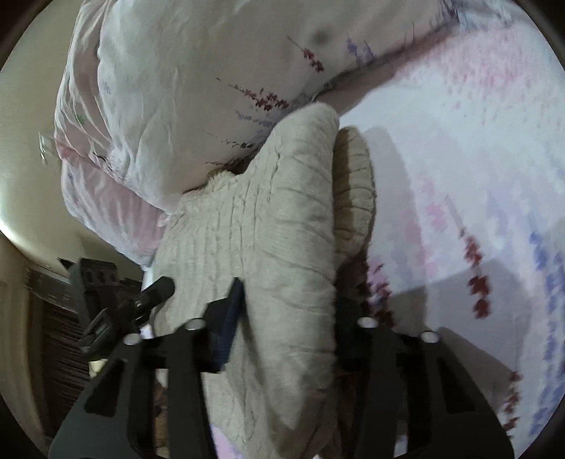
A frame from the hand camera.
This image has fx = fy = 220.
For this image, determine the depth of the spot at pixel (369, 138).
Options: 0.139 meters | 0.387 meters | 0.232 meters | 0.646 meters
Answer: 0.139 meters
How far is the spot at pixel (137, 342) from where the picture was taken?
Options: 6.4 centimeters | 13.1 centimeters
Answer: 6.4 centimeters
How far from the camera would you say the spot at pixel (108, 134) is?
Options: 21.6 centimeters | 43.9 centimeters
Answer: 21.6 centimeters
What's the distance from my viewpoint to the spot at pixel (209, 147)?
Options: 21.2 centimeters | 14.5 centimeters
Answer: 21.2 centimeters
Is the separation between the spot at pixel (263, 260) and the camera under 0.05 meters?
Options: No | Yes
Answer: No
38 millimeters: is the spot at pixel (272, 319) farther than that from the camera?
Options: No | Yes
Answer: Yes
